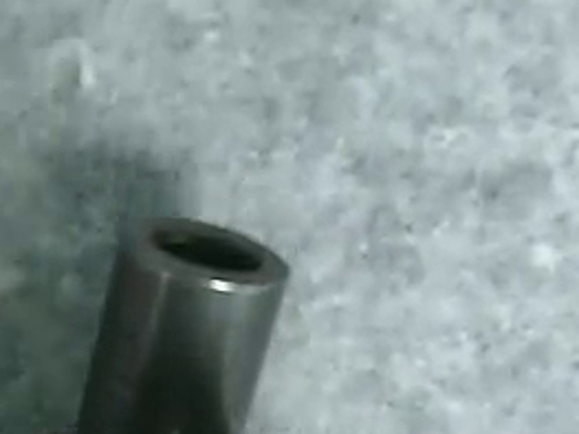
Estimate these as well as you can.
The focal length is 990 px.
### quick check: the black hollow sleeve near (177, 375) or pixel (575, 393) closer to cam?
the black hollow sleeve near (177, 375)

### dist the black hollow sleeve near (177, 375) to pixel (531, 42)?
roughly 2.7 in

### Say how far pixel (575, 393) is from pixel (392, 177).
roughly 1.4 in

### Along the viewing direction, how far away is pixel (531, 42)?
roughly 5.4 in

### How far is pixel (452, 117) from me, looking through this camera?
roughly 5.3 in

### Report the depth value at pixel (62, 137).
roughly 5.0 in

